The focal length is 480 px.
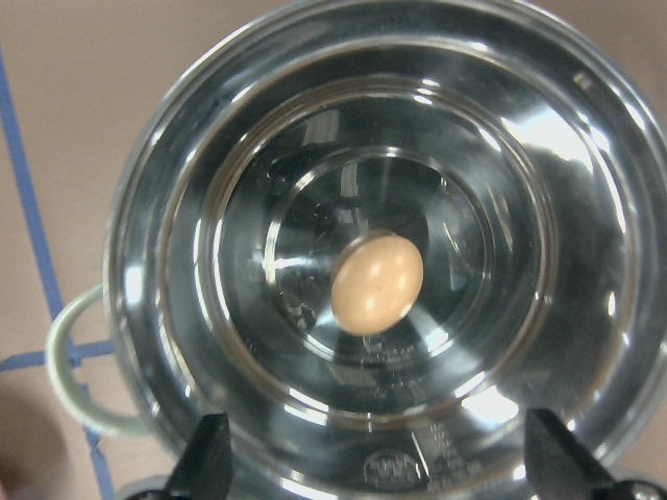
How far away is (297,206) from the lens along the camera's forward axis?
29.3 cm

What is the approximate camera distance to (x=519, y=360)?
274 millimetres

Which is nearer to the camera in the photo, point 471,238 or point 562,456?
point 562,456

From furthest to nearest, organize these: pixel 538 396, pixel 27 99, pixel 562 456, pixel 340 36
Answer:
pixel 27 99, pixel 538 396, pixel 340 36, pixel 562 456

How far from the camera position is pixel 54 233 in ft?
1.062

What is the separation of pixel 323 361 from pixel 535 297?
0.424 ft

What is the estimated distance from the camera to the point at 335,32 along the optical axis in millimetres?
204

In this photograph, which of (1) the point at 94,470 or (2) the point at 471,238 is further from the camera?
(1) the point at 94,470

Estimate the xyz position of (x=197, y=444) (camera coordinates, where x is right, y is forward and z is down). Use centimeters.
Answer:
(-3.6, 12.6, 5.0)

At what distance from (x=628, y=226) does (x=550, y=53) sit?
0.087 metres

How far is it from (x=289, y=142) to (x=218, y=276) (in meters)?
0.086

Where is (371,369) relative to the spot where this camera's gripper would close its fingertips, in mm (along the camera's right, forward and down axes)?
(9, 134, 14)

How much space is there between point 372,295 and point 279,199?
79 mm

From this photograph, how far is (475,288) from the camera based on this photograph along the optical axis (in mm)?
300

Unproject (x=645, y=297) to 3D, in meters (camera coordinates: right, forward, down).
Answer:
(0.141, 0.219, 0.021)

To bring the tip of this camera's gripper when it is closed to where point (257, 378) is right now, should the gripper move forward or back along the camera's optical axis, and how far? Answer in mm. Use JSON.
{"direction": "forward", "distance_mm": 104}

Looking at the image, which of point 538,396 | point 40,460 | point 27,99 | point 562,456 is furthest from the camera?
point 40,460

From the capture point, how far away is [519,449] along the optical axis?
234 mm

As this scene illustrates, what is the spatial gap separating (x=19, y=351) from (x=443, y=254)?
0.974ft

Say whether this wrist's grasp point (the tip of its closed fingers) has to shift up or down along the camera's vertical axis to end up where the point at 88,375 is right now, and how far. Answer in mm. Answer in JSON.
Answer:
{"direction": "down", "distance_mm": 29}

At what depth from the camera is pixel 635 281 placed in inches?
8.79

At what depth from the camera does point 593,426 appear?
0.740ft

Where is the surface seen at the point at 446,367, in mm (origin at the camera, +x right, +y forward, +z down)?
(67, 292, 70)

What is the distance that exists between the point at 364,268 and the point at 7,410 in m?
0.277

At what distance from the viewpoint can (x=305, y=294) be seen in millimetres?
299

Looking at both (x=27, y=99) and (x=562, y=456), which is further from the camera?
(x=27, y=99)

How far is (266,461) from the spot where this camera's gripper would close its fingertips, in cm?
8.4
